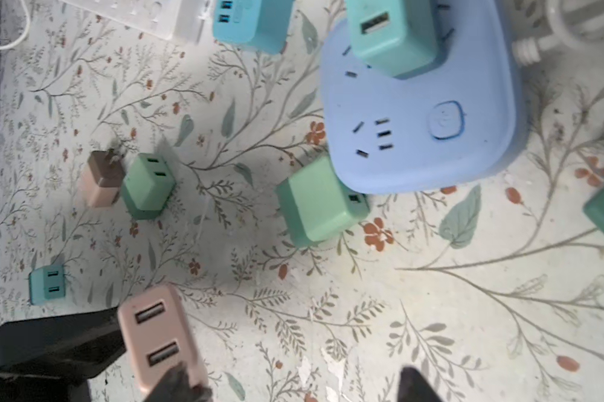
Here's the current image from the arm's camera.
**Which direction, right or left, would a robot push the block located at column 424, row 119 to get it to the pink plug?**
left

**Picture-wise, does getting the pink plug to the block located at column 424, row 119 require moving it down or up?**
up

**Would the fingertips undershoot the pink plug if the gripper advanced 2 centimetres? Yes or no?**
yes

